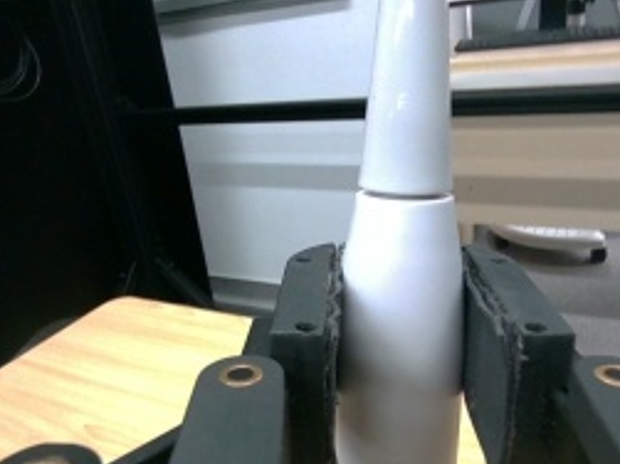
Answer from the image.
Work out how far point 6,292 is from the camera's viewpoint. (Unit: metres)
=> Approx. 1.350 m
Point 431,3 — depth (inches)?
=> Approx. 3.4 in
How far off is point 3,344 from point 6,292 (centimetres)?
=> Approx. 13.2 cm
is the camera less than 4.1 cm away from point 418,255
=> No
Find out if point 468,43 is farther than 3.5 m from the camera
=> No
